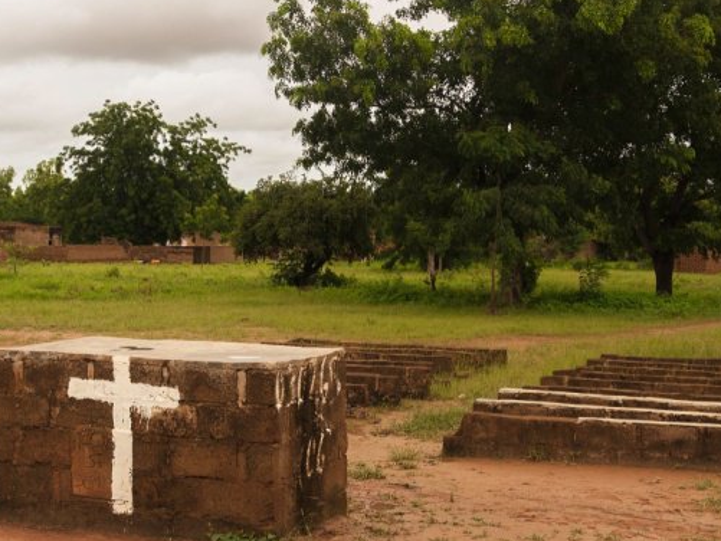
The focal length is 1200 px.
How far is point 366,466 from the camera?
8.85m

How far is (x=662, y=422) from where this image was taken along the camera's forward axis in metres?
9.07

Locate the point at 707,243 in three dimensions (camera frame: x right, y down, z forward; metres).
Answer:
(9.62, -0.73, 33.39)

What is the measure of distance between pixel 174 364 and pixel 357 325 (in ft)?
51.6

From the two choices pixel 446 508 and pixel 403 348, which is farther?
pixel 403 348

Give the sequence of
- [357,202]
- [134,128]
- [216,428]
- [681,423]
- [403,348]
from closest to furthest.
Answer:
[216,428]
[681,423]
[403,348]
[357,202]
[134,128]

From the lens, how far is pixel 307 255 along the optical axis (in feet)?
112

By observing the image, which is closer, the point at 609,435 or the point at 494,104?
the point at 609,435

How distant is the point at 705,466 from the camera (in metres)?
8.69

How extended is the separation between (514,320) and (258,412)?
18756mm

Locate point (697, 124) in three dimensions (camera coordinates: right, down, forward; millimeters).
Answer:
(7745, -3347, 27805)

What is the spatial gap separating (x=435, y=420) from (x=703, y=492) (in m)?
3.45

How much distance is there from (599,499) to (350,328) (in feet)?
45.9

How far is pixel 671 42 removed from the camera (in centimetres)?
2463

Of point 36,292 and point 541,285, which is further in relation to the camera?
point 541,285

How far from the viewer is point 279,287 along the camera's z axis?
3448 cm

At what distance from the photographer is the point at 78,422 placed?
6654 mm

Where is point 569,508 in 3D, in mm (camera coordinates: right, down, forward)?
(1300, 1485, 7419)

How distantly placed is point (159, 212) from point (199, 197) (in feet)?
9.98

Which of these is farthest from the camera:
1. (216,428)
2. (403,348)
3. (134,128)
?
(134,128)

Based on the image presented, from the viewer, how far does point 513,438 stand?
9.30 meters

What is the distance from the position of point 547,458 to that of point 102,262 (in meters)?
44.4

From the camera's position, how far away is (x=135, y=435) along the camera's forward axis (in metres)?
6.51
